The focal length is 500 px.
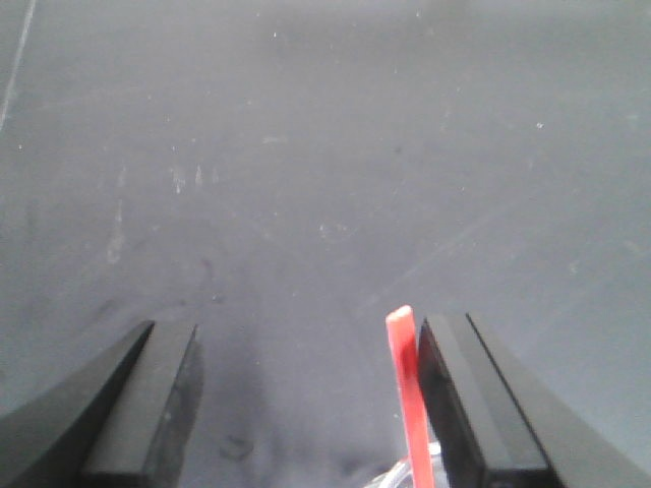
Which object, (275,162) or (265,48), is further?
(265,48)

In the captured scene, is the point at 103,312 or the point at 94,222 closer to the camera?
the point at 103,312

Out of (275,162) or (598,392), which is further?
(275,162)

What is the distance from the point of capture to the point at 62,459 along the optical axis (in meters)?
0.068

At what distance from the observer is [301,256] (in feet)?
0.868

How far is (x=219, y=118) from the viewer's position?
0.310 meters

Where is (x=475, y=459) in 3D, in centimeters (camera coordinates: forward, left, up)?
(7.4, -2.3, -3.4)

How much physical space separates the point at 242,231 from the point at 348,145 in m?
0.086

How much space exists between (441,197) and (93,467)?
248mm

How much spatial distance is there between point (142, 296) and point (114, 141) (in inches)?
4.00

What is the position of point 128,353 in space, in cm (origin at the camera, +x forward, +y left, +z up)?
(9.4, 3.4, -2.4)

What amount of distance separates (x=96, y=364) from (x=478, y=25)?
37.2cm

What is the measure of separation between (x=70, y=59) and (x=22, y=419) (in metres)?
0.311

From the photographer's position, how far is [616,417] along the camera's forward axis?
0.233 metres

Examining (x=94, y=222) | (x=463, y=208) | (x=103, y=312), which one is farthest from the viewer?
(x=463, y=208)

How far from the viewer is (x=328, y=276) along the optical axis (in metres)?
0.259

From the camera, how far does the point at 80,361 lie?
23.1 centimetres

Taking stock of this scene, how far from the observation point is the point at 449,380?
0.090 meters

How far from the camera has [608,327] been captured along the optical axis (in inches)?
10.11

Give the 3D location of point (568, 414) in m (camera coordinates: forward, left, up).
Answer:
(0.078, -0.039, -0.029)

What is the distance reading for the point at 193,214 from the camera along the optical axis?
0.273m

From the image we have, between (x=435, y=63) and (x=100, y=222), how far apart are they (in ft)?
0.792

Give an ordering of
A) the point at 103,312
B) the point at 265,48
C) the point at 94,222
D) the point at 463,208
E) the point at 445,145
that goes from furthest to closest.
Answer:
1. the point at 265,48
2. the point at 445,145
3. the point at 463,208
4. the point at 94,222
5. the point at 103,312
